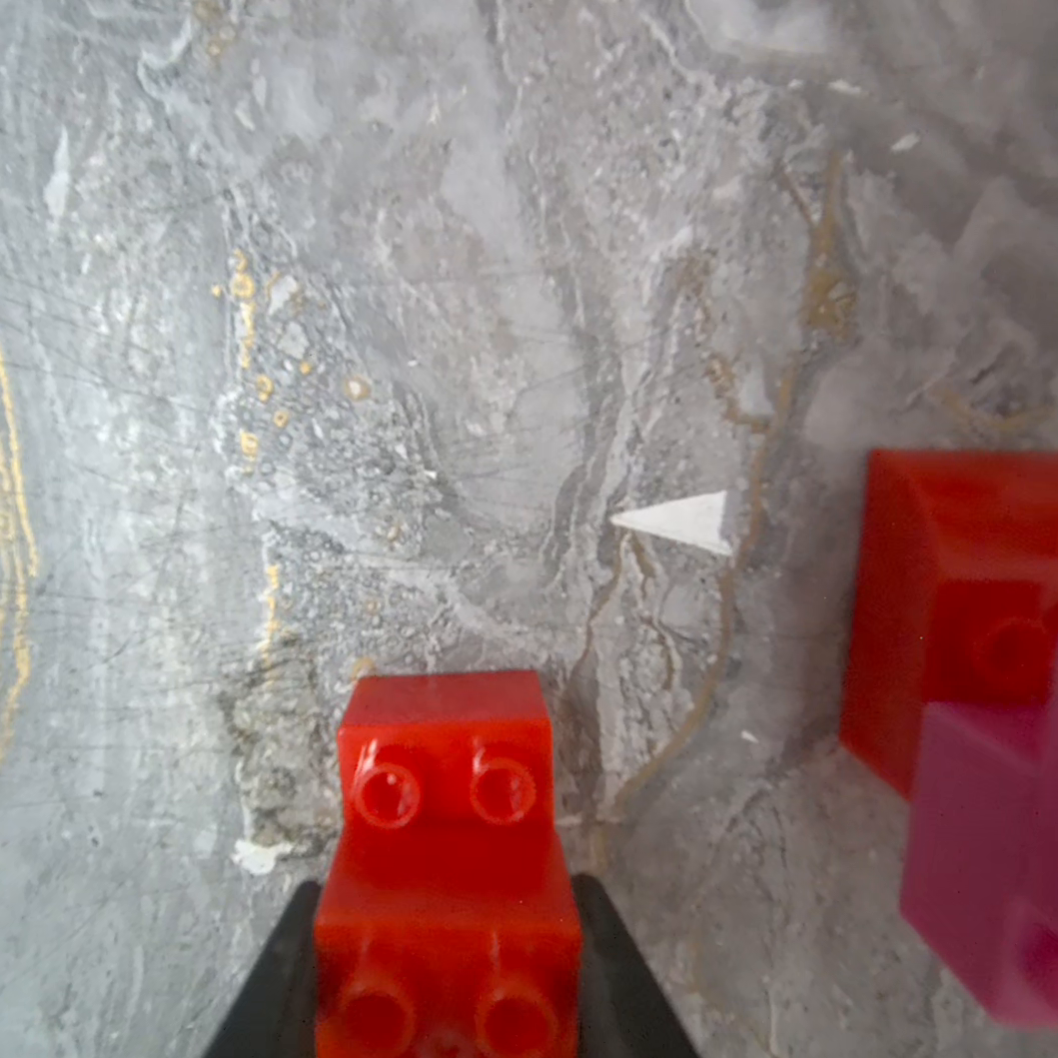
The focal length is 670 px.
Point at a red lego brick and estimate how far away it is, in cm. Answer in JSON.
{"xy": [446, 738], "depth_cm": 9.0}
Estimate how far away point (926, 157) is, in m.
0.101
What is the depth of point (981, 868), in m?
0.086
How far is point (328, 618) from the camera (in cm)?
11.5
